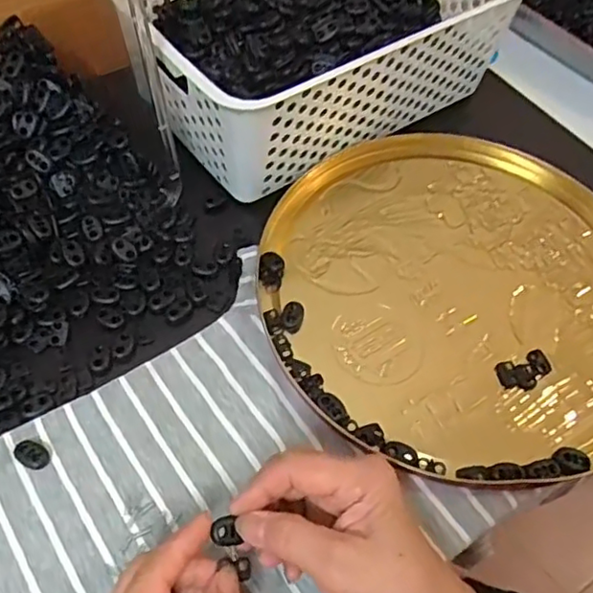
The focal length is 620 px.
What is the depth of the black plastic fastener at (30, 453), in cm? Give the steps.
Edge pixels: (13, 454), (50, 454)
Physical size: about 2.3 cm
Apparent size = 50 - 13 = 37 px
Depth = focal length * physical size / apparent size = 620 * 2.3 / 37 = 38.5 cm
